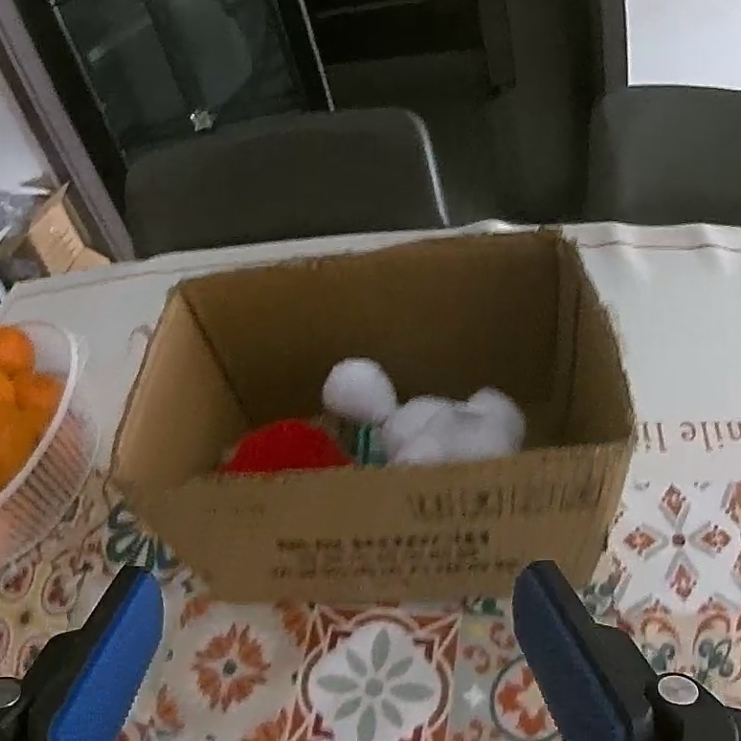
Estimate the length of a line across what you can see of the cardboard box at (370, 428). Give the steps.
Actual size: about 20.6 cm
Edge pixels: (350, 254), (392, 606)
Size in the image = sqrt((392 - 350)^2 + (606 - 254)^2) = 354 px
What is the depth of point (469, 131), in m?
2.136
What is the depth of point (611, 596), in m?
0.314
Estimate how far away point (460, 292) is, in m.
0.334
